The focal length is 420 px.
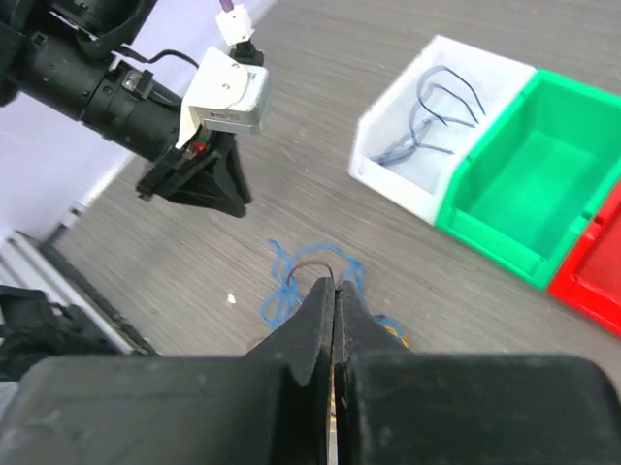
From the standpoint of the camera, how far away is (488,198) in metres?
0.439

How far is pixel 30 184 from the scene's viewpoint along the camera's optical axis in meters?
0.688

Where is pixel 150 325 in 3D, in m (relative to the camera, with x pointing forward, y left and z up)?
(0.525, 0.194, -0.115)

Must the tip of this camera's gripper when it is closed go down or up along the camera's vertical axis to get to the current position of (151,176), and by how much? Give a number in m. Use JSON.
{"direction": "up", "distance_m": 0.064}

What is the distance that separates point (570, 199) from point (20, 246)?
76.4 centimetres

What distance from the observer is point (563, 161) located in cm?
42.8

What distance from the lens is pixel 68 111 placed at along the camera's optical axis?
0.298 metres

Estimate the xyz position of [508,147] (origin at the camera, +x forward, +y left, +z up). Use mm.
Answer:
(428, -210, 90)

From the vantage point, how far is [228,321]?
0.490m

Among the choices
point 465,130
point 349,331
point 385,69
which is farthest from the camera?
point 385,69

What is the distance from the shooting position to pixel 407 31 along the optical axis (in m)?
0.601

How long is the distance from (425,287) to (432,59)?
254 mm

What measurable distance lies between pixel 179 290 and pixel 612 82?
567mm

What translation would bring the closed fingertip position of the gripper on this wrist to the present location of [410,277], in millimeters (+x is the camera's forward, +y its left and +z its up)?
(286, -98, -28)

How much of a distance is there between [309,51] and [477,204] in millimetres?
376

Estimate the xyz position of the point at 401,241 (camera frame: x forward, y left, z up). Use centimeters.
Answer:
(45.7, -10.1, -1.0)

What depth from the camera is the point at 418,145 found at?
49.9 centimetres

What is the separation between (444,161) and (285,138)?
224mm

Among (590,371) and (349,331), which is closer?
(590,371)

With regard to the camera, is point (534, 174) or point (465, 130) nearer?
point (534, 174)

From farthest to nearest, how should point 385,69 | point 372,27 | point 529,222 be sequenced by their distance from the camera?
1. point 372,27
2. point 385,69
3. point 529,222

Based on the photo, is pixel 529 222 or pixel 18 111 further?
pixel 18 111

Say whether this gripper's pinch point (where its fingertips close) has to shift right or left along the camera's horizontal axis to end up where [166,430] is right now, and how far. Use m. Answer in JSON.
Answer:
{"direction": "left", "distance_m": 0.019}

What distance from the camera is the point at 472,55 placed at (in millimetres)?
441

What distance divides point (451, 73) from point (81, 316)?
54.7 centimetres

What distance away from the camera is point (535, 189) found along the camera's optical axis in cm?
42.6

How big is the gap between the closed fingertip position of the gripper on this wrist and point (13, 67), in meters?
0.254
